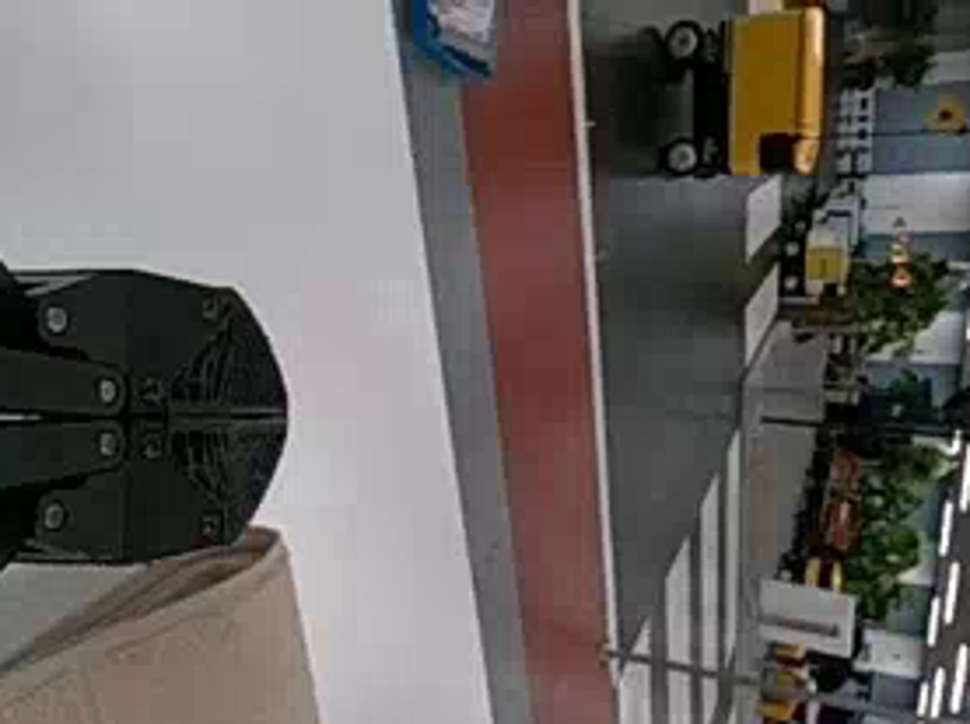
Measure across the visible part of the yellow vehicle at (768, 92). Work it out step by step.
True size ≈ 64.9 cm
Endpoints: (695, 92), (821, 92)
Size in pixels = 821 − 695 = 126 px
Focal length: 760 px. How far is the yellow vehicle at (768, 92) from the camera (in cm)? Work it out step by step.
Depth = focal length × true size ÷ size in pixels = 760 × 64.9 ÷ 126 = 391.5 cm
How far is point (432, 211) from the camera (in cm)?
204.0
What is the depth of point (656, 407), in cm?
418.0
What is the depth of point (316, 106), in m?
0.401
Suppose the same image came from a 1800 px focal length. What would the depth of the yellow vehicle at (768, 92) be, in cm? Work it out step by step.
Depth = focal length × true size ÷ size in pixels = 1800 × 64.9 ÷ 126 = 927.1 cm
